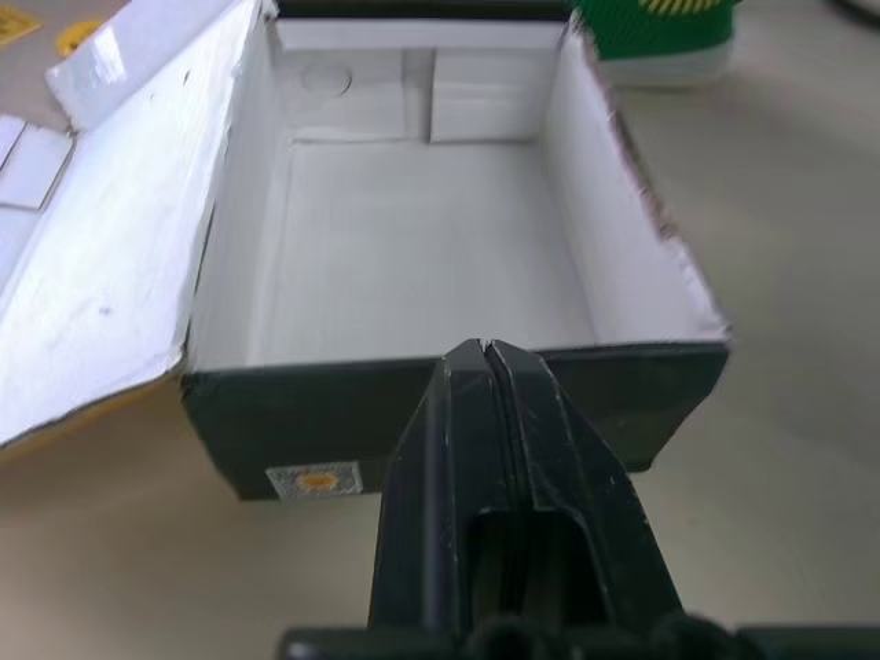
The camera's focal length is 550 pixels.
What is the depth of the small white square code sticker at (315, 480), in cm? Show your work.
True size ≈ 2.5 cm
Opposite edges: (272, 484), (360, 477)
Size in pixels = sqrt((360 - 272)^2 + (484 - 477)^2) = 88 px
Distance from the camera = focal length * true size / size in pixels = 550 * 2.5 / 88 = 15.6 cm
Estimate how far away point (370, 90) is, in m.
0.242
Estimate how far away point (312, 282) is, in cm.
21.2
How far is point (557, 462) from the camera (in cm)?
6.3
